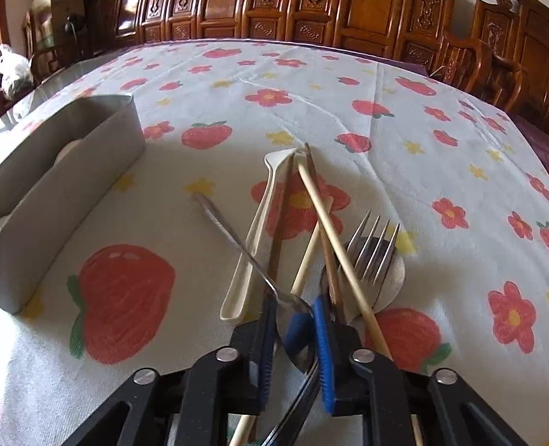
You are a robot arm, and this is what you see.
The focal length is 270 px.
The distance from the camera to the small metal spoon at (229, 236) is 17 cm.
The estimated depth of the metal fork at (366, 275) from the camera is 14 cm.
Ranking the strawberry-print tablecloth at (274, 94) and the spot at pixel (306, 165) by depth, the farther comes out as the strawberry-print tablecloth at (274, 94).
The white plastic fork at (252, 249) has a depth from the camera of 16 cm.
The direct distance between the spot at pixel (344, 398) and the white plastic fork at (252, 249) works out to 11 cm.
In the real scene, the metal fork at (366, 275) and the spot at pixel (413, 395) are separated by 9 cm, point to point.
